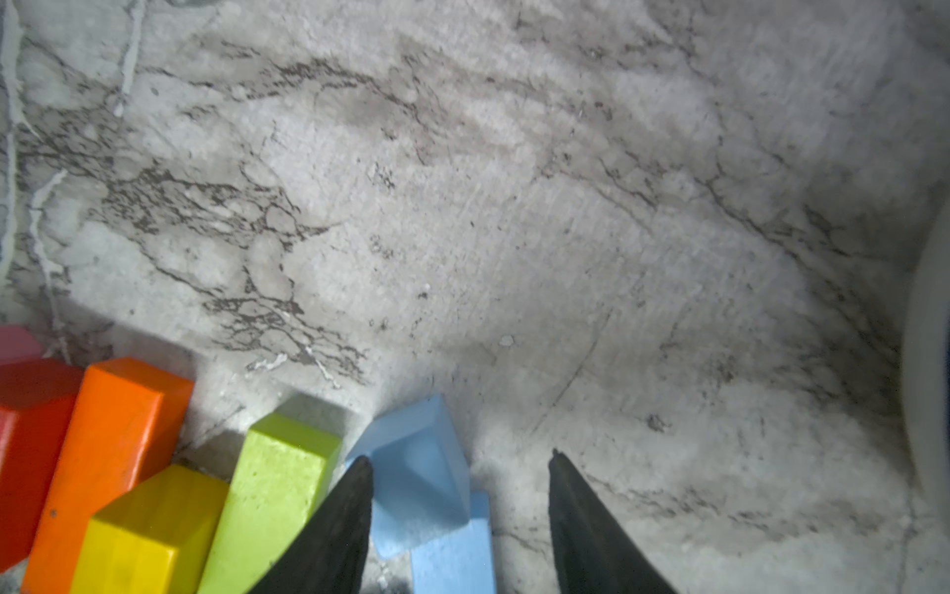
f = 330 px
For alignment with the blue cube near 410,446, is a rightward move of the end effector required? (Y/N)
N.
